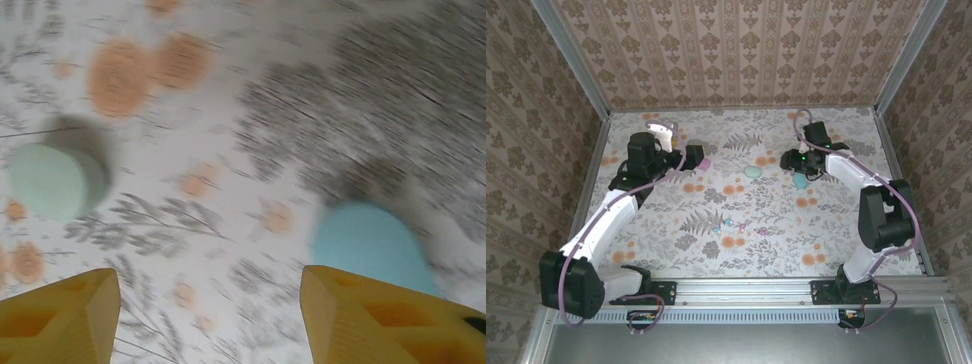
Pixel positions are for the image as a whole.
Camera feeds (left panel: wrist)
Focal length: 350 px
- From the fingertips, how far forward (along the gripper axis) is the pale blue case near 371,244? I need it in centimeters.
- Around 3.6 centimeters forward.
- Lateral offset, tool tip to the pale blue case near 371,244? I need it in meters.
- Best guess: 0.064 meters to the right.
